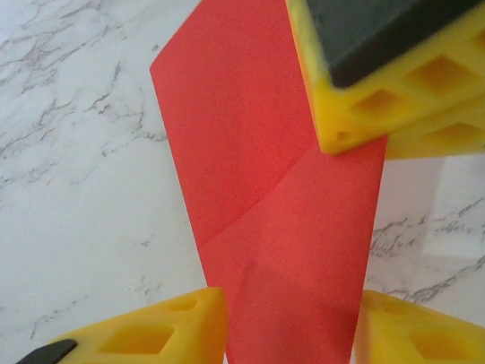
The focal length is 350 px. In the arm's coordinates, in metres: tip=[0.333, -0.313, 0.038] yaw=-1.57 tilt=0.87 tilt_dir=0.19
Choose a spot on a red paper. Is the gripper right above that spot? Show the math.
Red paper: pixel (281, 211)
Spot straight below the gripper: (293, 308)
Offset right in the picture ≈ -0.003 m
Offset up in the picture ≈ 0.028 m
Picture right, in the arm's axes = (cos(yaw), sin(yaw)) = (cos(-1.57), sin(-1.57)) = (0.001, -1.000)
Picture up, in the arm's axes = (-sin(yaw), cos(yaw)) = (1.000, 0.001)
Move = offset right × picture right + offset up × picture up = -0.003 × (0.001, -1.000) + 0.028 × (1.000, 0.001) = (0.028, 0.003) m
Target = tip + move = (0.333, -0.313) + (0.028, 0.003) = (0.361, -0.310) m
Distance to move = √(0.028² + 0.003²) = 0.028 m
Lined up (within 0.02 m)? 0.028 ≥ 0.02, so no
